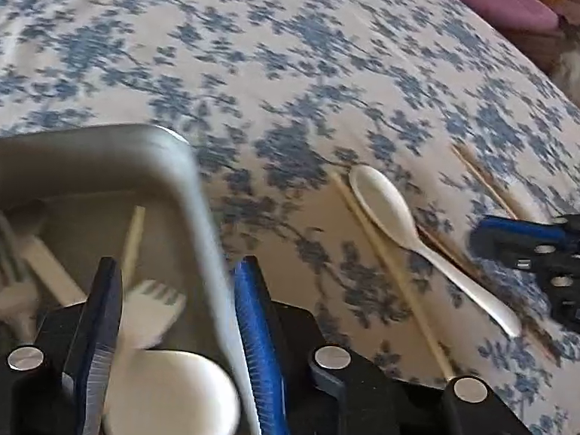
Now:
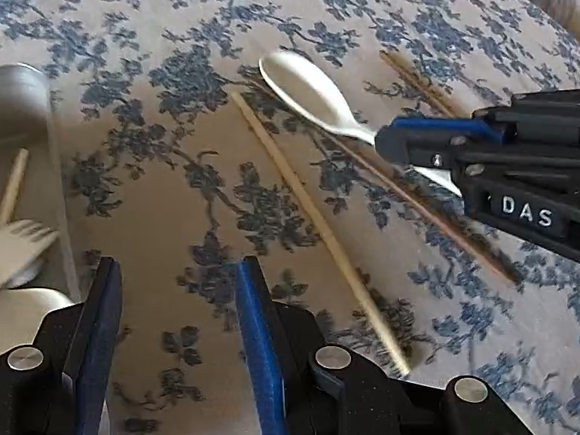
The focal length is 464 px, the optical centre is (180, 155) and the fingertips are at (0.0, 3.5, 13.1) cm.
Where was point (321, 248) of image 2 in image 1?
[412, 322]
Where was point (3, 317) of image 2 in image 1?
[139, 378]
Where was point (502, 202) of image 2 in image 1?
out of view
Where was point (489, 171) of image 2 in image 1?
[575, 285]
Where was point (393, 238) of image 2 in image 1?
[466, 317]
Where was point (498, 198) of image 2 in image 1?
[578, 307]
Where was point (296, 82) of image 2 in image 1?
[374, 191]
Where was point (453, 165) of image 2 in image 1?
[540, 272]
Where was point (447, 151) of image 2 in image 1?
[534, 257]
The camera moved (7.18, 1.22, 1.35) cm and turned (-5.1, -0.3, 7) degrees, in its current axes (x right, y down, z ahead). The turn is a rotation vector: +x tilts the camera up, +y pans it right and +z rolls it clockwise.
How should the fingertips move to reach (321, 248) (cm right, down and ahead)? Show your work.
Match in image 1: (412, 322)
Lens distortion: too large to triangulate
Depth ≈ 22.1 cm
Right of the camera ≈ 7.0 cm
Down from the camera ≈ 4.6 cm
From the fingertips = (right, down, depth) - fingertips = (7.0, 4.6, 22.1) - (0.0, 3.5, 13.1) = (7.0, 1.1, 9.0) cm
Between the fingers? no
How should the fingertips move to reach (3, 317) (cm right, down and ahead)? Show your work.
Match in image 1: (139, 378)
Lens distortion: too large to triangulate
Depth ≈ 18.2 cm
Right of the camera ≈ -7.7 cm
Down from the camera ≈ 7.0 cm
From the fingertips = (right, down, depth) - fingertips = (-7.7, 7.0, 18.2) - (0.0, 3.5, 13.1) = (-7.7, 3.5, 5.1) cm
Between the fingers? no
